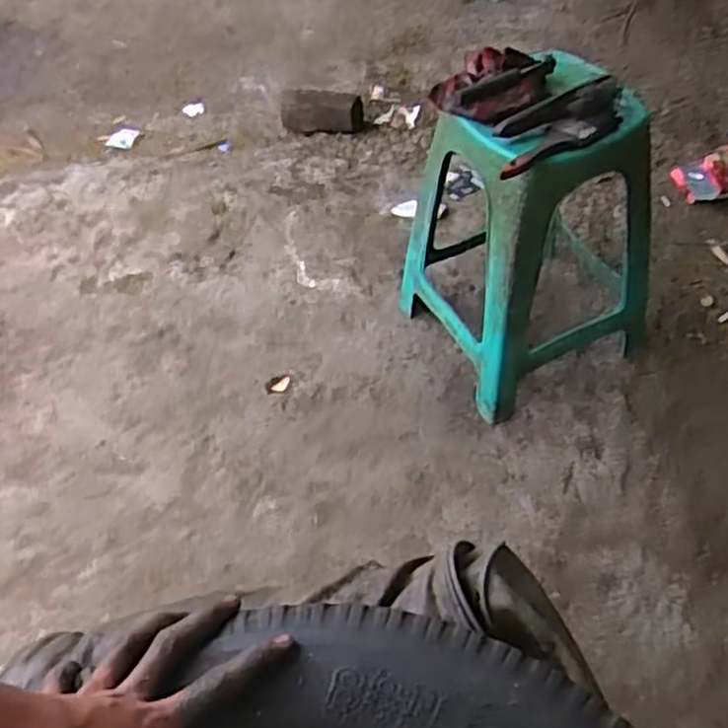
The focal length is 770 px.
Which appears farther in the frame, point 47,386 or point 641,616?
point 47,386

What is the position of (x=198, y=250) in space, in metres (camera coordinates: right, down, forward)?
(-0.354, -0.244, 1.656)

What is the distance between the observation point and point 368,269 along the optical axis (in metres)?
1.55

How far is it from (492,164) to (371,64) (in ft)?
3.99

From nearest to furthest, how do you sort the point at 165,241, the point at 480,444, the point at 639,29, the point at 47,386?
the point at 480,444 < the point at 47,386 < the point at 165,241 < the point at 639,29

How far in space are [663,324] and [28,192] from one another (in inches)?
57.09

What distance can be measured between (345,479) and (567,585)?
0.38 metres

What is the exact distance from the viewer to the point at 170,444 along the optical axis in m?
1.34

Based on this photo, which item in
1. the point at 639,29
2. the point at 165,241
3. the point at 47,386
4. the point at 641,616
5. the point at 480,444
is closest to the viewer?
the point at 641,616

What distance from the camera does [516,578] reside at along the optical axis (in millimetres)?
582

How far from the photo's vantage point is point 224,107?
6.529ft

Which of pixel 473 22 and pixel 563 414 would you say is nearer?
pixel 563 414

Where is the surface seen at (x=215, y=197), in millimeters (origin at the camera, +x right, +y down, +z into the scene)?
(-329, -368, 1715)

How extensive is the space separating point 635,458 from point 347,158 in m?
0.97

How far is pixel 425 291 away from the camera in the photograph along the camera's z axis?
4.457ft

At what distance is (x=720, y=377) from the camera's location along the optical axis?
1.37 metres

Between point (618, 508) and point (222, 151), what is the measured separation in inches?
50.25

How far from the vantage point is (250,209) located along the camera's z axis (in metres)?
1.71

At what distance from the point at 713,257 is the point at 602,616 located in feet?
2.48

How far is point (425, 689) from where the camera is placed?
16.44 inches

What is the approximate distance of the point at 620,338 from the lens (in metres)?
1.37

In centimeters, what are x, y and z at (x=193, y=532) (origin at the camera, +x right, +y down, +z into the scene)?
(-26.0, 25.7, 118.3)

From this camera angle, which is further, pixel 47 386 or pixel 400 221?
pixel 400 221
